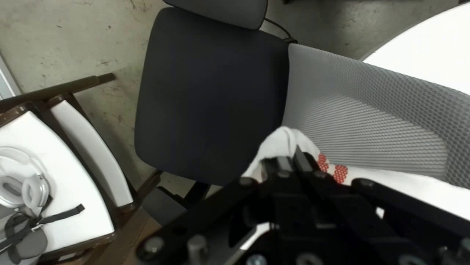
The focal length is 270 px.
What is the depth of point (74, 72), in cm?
139.9
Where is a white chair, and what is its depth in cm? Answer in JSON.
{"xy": [70, 206], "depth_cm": 82.4}
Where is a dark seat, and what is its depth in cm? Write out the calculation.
Pixel: (213, 92)
Edge pixels: (141, 82), (281, 120)
Apparent size = √((281 - 141)² + (120 - 82)²) = 145 px
Real size ≈ 44.9 cm
Distance from the camera = focal length × real size / apparent size = 270 × 44.9 / 145 = 83.6 cm
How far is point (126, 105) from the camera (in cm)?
144.0
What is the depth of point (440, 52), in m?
0.513
